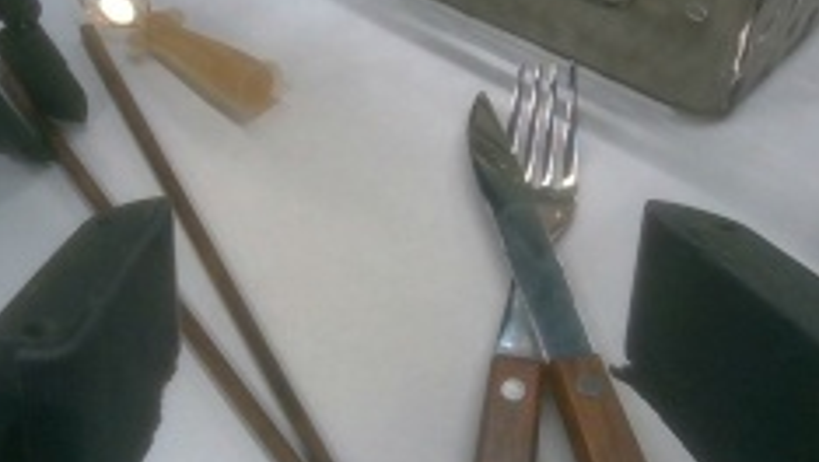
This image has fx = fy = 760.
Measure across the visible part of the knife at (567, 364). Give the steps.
Physical span ≈ 1.4 cm
Endpoints: (542, 375), (594, 353)
Span in pixels = √((594 − 542)² + (375 − 353)²) = 56 px
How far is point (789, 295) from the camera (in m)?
0.076
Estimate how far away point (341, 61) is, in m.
0.300
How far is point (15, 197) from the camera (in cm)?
27.5
